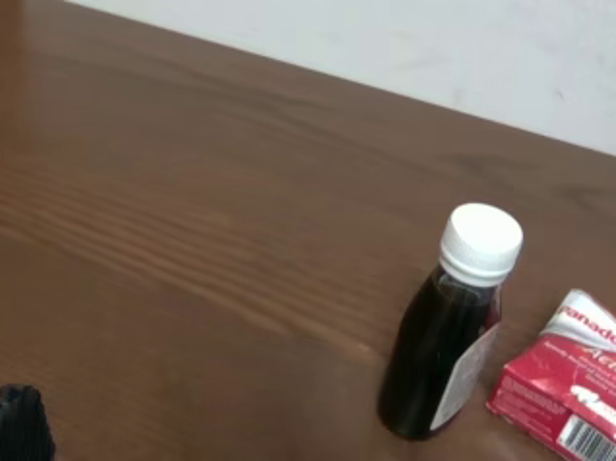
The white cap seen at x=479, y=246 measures 2.8 centimeters across.
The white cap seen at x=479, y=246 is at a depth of 23.9 centimeters.
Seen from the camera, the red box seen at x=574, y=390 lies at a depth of 28.6 centimeters.
